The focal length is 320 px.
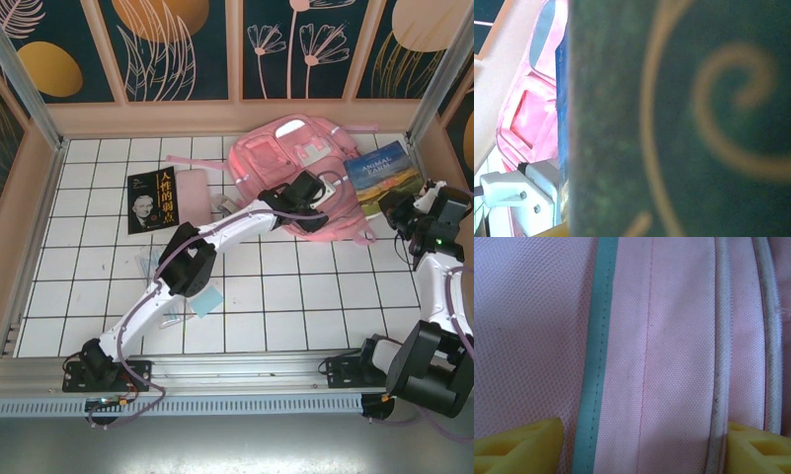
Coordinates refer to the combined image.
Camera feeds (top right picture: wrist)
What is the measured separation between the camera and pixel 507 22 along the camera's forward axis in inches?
19.97

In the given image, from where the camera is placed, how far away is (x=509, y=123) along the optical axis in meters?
0.475

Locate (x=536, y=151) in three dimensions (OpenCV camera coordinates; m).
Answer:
(-0.125, 0.044, 0.403)

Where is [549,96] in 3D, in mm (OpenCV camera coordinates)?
(-108, -29, 404)

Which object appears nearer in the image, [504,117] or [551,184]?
[551,184]

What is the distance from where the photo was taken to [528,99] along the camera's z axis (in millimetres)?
446

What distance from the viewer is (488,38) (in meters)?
0.522

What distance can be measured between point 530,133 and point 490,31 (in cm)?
21.5

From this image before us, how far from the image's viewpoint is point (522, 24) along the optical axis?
0.519 metres

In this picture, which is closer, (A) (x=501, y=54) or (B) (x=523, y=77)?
(B) (x=523, y=77)

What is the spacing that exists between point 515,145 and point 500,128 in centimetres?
5.5

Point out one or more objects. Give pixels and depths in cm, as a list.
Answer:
- bag [525, 113]: 44.5 cm

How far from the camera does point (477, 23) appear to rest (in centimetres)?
49.3

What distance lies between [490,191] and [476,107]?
49.8 cm

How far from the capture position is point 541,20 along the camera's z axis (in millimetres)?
443

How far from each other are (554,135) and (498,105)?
0.342 metres

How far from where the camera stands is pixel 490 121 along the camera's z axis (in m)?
0.692
